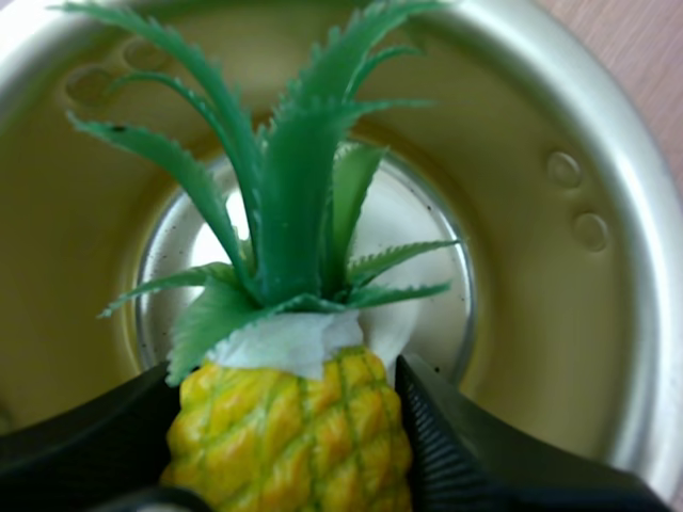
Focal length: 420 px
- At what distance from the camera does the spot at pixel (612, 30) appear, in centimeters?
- About 15 cm
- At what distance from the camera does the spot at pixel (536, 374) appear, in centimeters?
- About 11 cm
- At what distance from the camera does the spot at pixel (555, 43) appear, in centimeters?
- About 8 cm
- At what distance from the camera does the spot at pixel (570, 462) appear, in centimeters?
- About 6 cm
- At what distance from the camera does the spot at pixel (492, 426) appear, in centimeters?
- About 7 cm
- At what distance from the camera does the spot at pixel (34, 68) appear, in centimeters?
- About 8 cm
